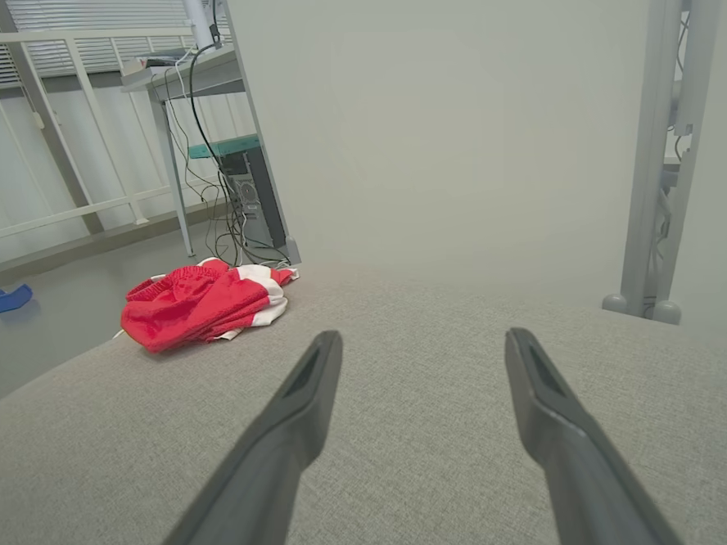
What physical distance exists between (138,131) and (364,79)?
2.16 meters

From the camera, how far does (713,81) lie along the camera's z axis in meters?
0.45

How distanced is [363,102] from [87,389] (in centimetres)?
71.8

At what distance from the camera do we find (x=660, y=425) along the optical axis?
0.700 ft

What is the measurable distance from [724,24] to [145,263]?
2332 millimetres

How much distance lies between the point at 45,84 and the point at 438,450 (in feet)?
9.12

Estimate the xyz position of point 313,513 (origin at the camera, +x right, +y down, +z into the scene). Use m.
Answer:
(-0.027, 0.132, 0.215)

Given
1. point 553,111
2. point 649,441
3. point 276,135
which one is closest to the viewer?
point 649,441

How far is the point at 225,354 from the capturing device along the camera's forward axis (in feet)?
1.31

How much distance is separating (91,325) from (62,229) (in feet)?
3.55

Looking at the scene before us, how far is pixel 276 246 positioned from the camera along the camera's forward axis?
2095 mm

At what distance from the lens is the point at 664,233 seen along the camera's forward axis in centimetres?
55.0

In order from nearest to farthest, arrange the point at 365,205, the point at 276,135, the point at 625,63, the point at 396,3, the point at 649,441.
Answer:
the point at 649,441 → the point at 625,63 → the point at 396,3 → the point at 365,205 → the point at 276,135

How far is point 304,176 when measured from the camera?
1.15m

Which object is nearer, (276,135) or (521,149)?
(521,149)

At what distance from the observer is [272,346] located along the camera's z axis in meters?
0.39

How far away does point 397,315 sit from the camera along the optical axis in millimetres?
409

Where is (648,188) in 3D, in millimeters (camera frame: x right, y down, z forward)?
(409, -123, 540)

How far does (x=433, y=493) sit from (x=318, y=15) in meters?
0.95

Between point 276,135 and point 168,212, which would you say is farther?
point 168,212

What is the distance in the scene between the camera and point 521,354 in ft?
0.29

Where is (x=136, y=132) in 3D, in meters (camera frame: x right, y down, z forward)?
(-1.284, -0.795, 2.540)
